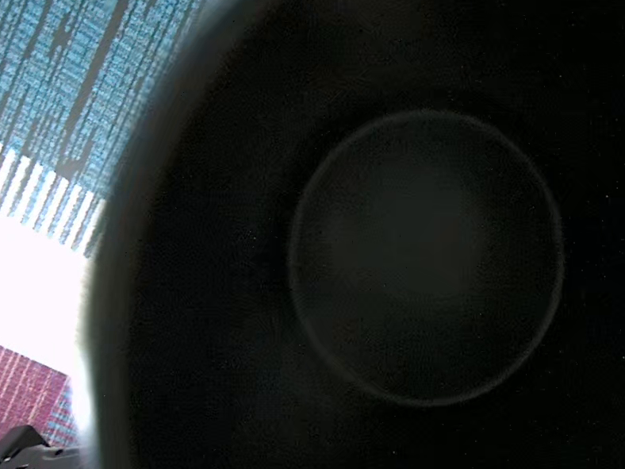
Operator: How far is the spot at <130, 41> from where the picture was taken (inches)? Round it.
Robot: It's roughly 27 inches from the lens.
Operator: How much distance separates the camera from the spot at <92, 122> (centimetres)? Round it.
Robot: The spot at <92, 122> sits about 71 centimetres away.
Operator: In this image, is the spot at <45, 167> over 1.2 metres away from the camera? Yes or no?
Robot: No
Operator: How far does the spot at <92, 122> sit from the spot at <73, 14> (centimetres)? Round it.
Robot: About 10 centimetres, straight-line.
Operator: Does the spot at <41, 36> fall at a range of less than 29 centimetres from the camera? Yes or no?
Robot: No
